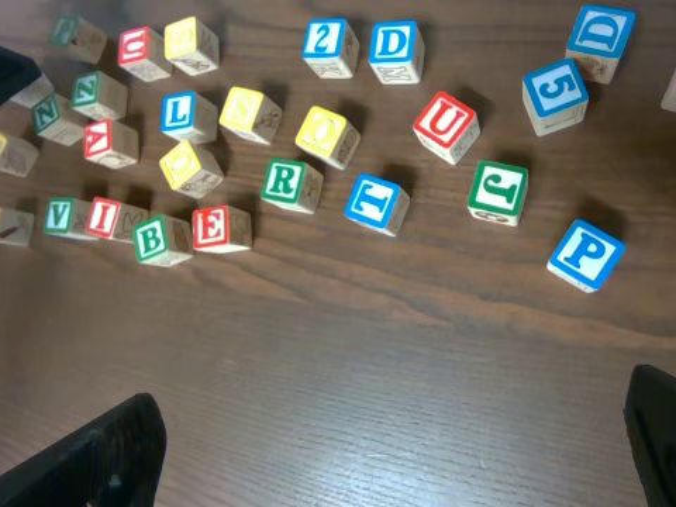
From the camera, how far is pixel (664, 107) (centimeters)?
25.8
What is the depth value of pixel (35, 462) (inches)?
2.9
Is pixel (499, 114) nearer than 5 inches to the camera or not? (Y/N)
N.
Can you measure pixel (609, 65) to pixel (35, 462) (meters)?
0.308
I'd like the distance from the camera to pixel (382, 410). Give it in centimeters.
30.2
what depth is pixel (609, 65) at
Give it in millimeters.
254
